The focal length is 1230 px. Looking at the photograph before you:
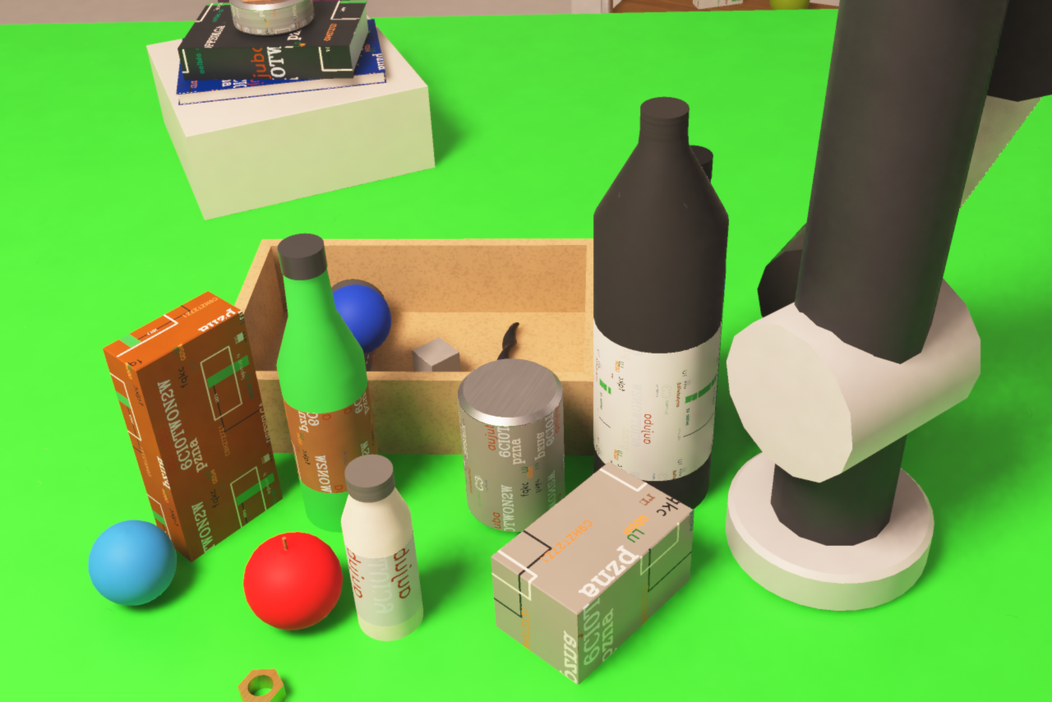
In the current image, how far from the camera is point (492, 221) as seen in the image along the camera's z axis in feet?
4.098

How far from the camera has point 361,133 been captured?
1.285 meters

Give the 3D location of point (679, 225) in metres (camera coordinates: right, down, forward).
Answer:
(0.095, -0.078, 0.761)

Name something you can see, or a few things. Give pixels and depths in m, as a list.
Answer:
- book (279, 55): 1.262 m
- bottle (658, 310): 0.789 m

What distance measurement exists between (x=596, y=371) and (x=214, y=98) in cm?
61.9

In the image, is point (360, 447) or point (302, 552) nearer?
point (302, 552)

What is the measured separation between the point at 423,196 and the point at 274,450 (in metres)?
0.411

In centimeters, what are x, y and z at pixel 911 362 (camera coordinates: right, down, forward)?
(23.3, 0.7, 74.1)

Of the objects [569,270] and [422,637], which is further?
[569,270]

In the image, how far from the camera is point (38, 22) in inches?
146.48

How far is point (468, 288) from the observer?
1103 millimetres

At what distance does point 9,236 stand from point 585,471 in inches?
27.11

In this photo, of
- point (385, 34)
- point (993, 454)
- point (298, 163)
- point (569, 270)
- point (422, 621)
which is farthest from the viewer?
point (385, 34)

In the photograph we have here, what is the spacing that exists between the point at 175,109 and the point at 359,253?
12.54 inches

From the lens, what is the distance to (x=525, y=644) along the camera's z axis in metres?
0.812

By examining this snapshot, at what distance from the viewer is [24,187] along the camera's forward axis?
1342 mm

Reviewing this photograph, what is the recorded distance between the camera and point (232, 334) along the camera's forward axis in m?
0.829

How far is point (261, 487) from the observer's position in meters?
0.912
